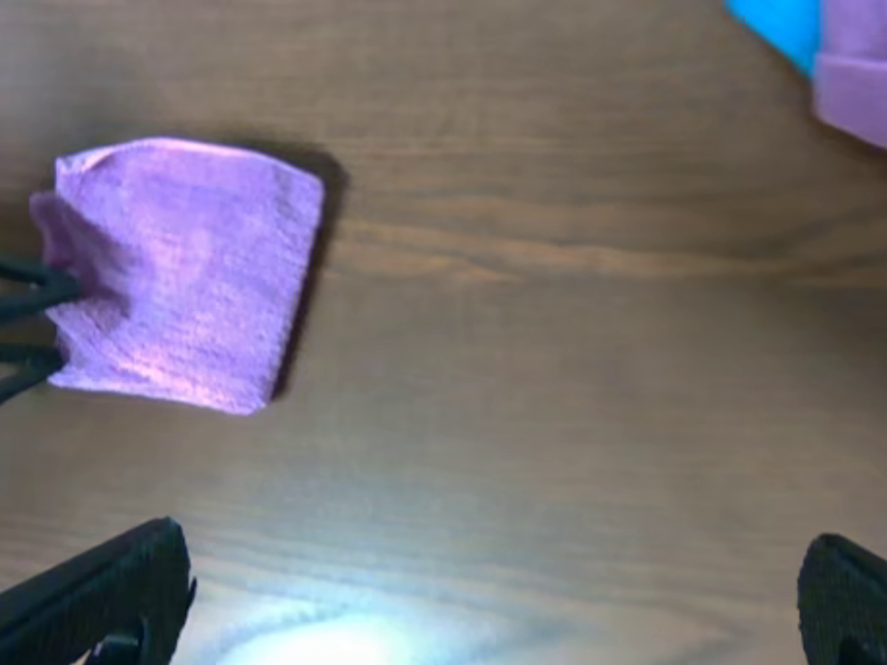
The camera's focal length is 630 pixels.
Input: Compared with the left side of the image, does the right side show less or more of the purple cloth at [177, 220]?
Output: less
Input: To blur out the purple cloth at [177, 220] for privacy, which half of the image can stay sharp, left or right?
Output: right
